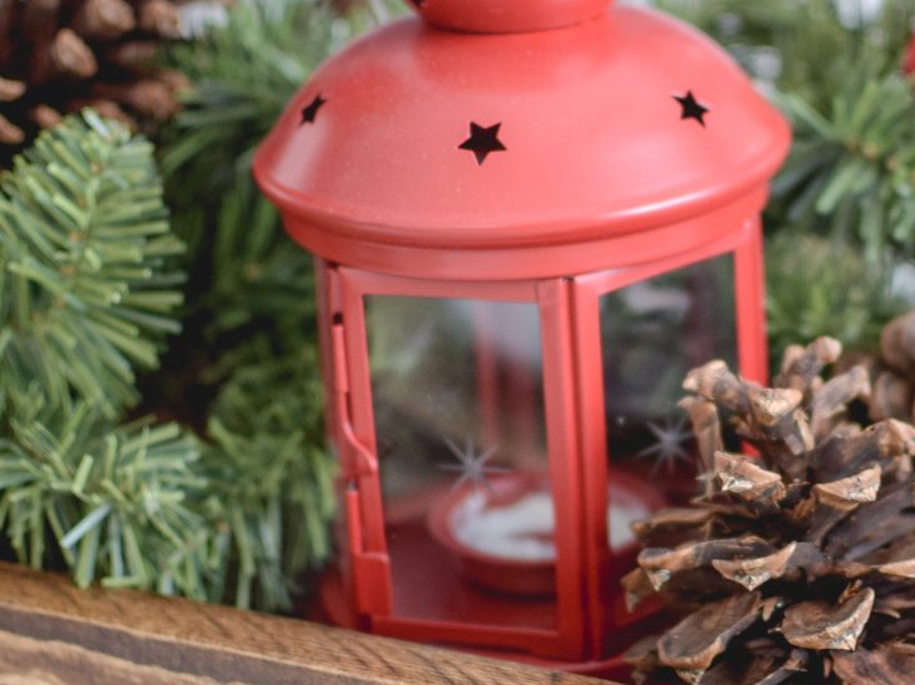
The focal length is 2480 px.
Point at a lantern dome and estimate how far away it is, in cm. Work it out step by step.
Location: (522, 148)
Edge pixels: (254, 168), (787, 126)
Size in pixels = sqrt((787 - 254)^2 + (168 - 126)^2) = 535 px
Real size ≈ 12.4 cm
Distance from the camera = focal length * real size / size in pixels = 2480 * 12.4 / 535 = 57.5 cm
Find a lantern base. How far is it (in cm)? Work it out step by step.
Location: (358, 622)
Edge pixels: (312, 602), (631, 678)
Size in pixels = sqrt((631 - 312)^2 + (678 - 602)^2) = 328 px
Real size ≈ 8.5 cm
Distance from the camera = focal length * real size / size in pixels = 2480 * 8.5 / 328 = 64.3 cm
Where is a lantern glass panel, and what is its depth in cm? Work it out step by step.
Location: (464, 456)
Edge pixels: (443, 298), (481, 614)
Size in pixels = sqrt((481 - 443)^2 + (614 - 298)^2) = 318 px
Real size ≈ 7.8 cm
Distance from the camera = focal length * real size / size in pixels = 2480 * 7.8 / 318 = 60.8 cm
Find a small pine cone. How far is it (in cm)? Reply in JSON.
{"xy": [813, 557], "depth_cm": 55.7}
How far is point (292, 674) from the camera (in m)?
0.566
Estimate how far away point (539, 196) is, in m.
0.564
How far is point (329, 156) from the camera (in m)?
0.585
